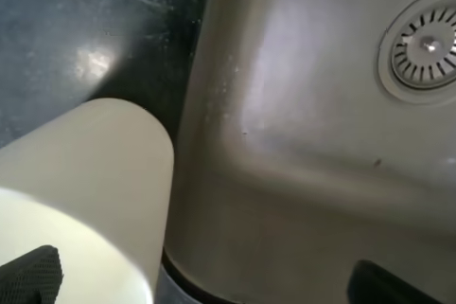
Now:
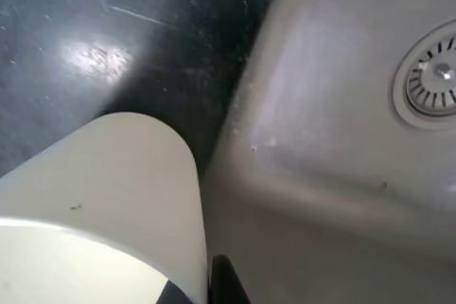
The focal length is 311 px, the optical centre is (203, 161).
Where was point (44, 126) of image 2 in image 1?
[27, 101]
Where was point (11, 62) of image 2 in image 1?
out of view
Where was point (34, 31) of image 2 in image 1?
[9, 10]
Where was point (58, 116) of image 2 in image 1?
[38, 90]
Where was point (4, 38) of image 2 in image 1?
out of view
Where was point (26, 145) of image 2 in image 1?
[12, 121]
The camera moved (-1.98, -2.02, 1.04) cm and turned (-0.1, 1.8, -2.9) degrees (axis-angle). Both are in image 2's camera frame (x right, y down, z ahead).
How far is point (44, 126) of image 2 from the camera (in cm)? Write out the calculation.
Match in image 1: (27, 101)
Lens distortion: small
With the camera's turn undone = (27, 101) rotated by (0.1, -1.8, 2.9) degrees = (17, 90)
Shift in y = 90 - 126 = -36 px
Pixels from centre = 90 - 161 = -71 px
Depth = (focal length × move down - pixels from centre × move ahead) / shift = (311 × (-2.02) - (-71) × 1.04) / (-36) = (-628.22 - (-73.84)) / (-36) = -554.38 / (-36) = 15.4 cm
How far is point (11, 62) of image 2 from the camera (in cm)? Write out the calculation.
Match in image 1: out of view, so can't triangulate
Depth ≈ 13.7 cm
